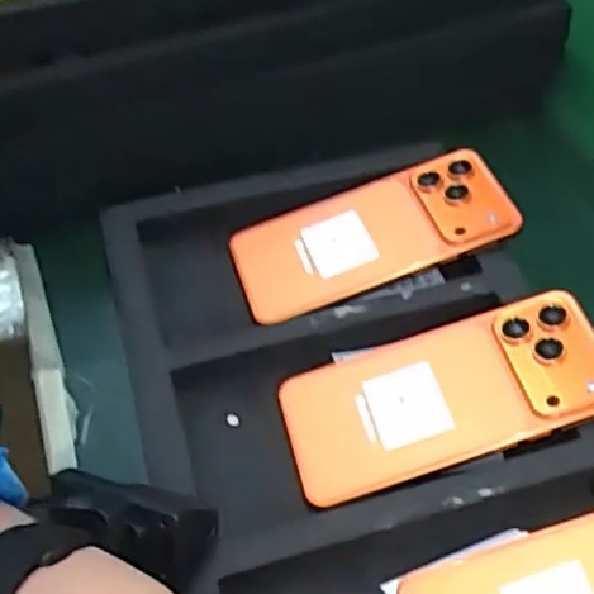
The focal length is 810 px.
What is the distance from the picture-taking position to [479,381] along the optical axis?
398 mm

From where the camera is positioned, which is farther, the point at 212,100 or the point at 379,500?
the point at 212,100

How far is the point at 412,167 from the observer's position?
50.3 centimetres

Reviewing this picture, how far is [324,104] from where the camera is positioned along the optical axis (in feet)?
1.746

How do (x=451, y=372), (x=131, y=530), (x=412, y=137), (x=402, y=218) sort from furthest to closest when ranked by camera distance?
(x=412, y=137) > (x=402, y=218) > (x=451, y=372) > (x=131, y=530)

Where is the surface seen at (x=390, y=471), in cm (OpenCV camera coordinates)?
(4.5, 8.3, 37.8)

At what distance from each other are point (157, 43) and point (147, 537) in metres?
0.306

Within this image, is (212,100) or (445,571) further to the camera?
(212,100)

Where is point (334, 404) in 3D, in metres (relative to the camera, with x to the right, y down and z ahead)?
(0.020, 0.055, 0.408)

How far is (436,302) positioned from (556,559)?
0.158 m

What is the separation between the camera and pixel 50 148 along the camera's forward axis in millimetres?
507

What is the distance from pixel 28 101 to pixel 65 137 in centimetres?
2.7

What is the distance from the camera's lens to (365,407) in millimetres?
403

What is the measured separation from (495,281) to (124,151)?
24.3 cm

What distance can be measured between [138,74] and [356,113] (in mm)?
139

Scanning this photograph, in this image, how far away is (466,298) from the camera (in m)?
0.440

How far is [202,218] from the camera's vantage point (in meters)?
0.508

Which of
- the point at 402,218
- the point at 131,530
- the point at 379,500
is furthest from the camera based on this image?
the point at 402,218

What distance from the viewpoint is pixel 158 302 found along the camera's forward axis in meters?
0.472

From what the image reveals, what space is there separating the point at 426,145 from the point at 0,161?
261 mm

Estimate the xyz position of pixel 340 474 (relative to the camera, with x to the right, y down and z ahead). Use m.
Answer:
(0.021, 0.085, 0.381)

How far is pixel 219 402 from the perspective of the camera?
1.405 feet
